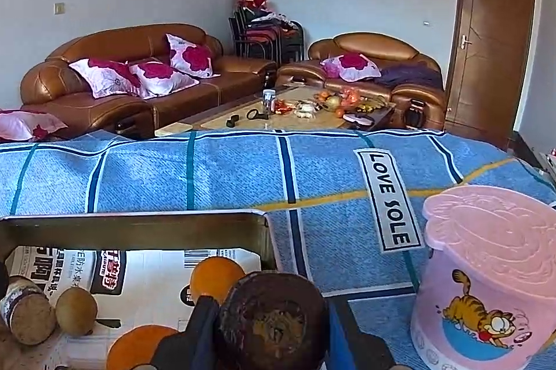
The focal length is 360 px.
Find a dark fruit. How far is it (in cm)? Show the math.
Position in the image: (272, 322)
Edge pixels: (218, 315), (324, 354)
Apparent size = sqrt((324 - 218)**2 + (354 - 315)**2) = 113 px
True size ~ 3.4 cm
Distance from the camera = focal length * true size / apparent size = 360 * 3.4 / 113 = 10.8 cm
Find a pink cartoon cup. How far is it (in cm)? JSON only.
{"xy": [511, 265], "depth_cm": 13.0}
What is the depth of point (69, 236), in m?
0.221
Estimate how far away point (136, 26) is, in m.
2.664
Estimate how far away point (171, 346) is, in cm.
8.5
